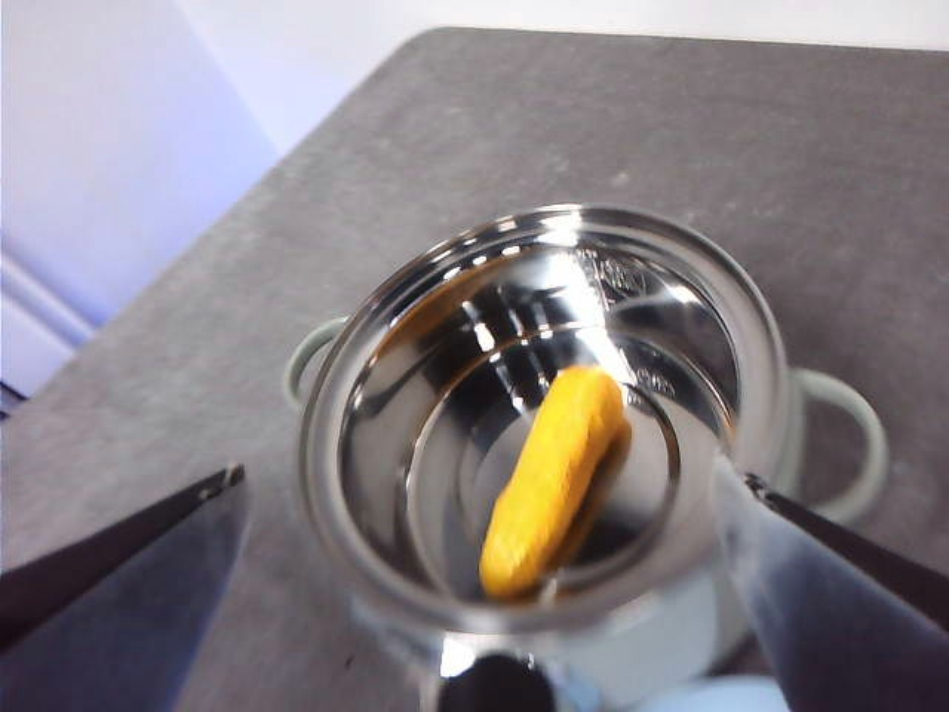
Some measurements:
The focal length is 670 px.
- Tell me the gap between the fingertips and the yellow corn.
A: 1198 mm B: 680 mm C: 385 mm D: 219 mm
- D
